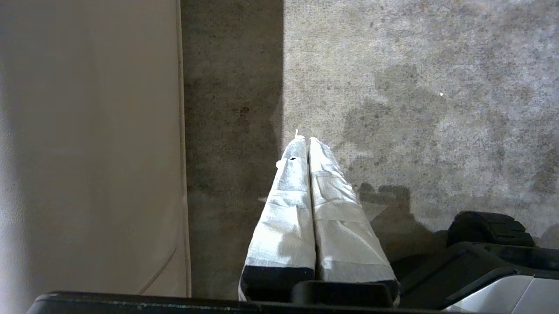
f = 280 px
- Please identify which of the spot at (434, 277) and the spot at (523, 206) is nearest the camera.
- the spot at (434, 277)
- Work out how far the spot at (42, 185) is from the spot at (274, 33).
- 17.4 inches
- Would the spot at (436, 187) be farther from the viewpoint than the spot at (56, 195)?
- yes
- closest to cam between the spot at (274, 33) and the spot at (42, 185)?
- the spot at (42, 185)
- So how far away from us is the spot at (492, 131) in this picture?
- 19.9 inches
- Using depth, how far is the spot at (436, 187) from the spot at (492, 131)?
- 5.5 inches
